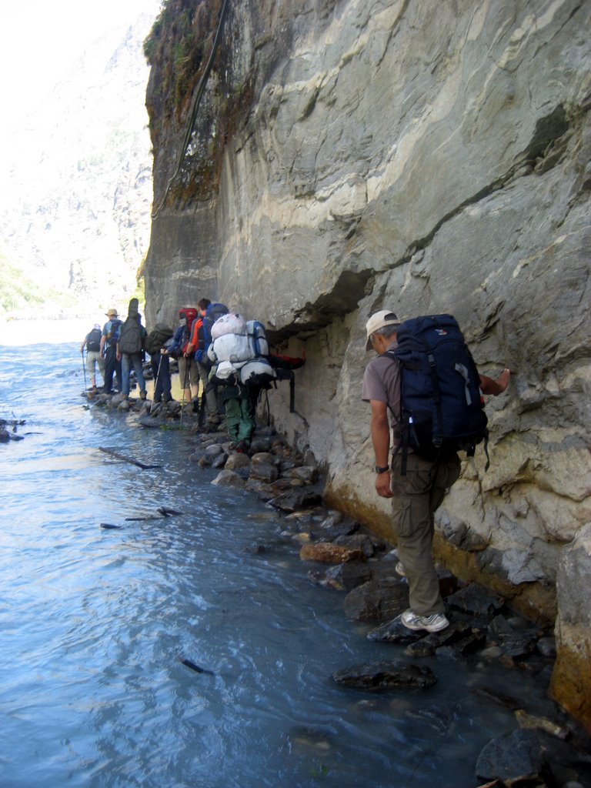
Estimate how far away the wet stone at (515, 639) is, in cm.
410.9
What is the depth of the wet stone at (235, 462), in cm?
930.5
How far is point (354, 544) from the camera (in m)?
5.900
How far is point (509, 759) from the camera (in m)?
2.920
